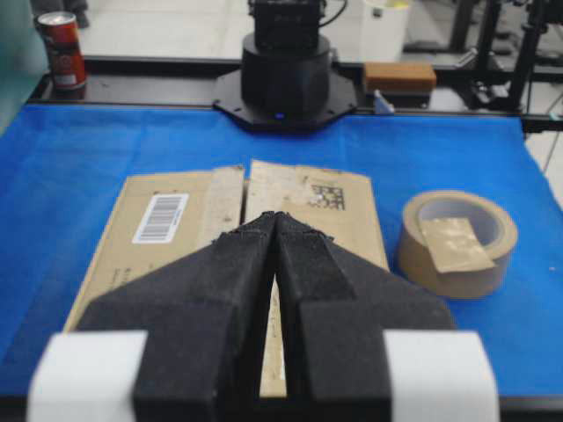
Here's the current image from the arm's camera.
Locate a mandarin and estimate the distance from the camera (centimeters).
I don't see a mandarin.

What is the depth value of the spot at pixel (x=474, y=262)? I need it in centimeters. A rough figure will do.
49 centimeters

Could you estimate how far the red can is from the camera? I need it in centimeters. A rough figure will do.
83 centimeters

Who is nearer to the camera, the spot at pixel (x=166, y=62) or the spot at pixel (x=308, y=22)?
The spot at pixel (x=308, y=22)

